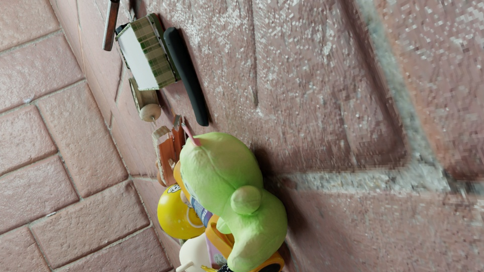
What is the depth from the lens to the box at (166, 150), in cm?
91.3
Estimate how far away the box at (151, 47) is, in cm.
80.8
